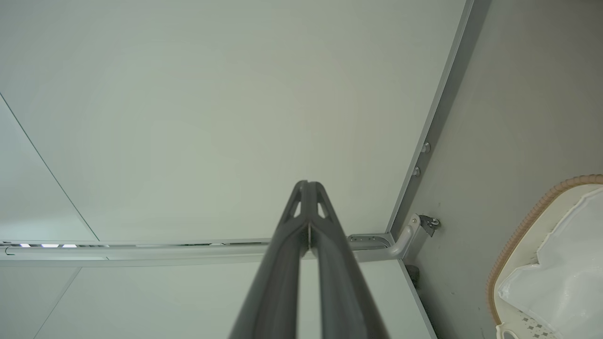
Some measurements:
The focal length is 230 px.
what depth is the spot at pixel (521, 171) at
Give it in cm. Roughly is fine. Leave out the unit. 45
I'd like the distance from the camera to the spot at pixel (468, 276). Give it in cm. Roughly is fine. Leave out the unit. 58
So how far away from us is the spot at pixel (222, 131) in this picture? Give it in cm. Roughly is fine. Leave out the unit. 63
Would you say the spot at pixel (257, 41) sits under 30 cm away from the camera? No.
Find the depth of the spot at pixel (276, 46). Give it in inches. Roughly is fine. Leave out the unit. 21
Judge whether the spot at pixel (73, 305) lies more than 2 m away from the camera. No.
